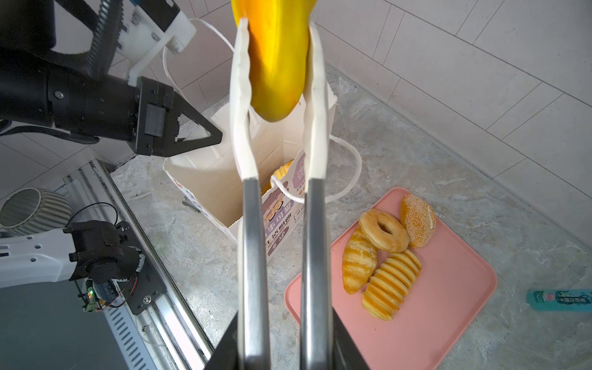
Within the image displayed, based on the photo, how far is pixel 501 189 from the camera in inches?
20.13

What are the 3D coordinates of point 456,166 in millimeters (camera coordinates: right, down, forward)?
(443, -80, 536)

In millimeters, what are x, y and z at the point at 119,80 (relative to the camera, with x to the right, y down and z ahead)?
(-156, -106, 197)

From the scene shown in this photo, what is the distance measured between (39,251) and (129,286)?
0.596ft

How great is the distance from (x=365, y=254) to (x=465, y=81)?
0.43 m

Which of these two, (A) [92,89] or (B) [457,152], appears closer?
(A) [92,89]

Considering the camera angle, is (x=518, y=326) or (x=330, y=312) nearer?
(x=330, y=312)

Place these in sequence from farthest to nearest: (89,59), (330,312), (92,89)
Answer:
1. (92,89)
2. (89,59)
3. (330,312)

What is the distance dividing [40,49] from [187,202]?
1.259 ft

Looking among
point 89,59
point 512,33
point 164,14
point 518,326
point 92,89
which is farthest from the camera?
point 518,326

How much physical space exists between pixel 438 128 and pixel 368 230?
0.38m

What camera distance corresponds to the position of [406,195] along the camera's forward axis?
48.3 cm

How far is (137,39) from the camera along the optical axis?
20.3 centimetres

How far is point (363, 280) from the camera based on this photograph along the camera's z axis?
0.41 metres

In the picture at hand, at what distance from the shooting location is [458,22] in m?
0.42

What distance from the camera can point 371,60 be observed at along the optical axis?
590mm

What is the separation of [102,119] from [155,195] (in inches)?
15.04

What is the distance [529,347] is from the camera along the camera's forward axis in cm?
39.2

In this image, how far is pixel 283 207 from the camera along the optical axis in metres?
0.33

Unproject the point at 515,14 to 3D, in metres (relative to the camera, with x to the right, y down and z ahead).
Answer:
(0.394, -0.297, 0.360)

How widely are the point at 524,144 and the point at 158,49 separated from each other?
0.69 meters

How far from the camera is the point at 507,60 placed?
397 mm

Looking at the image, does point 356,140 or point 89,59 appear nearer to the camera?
point 89,59
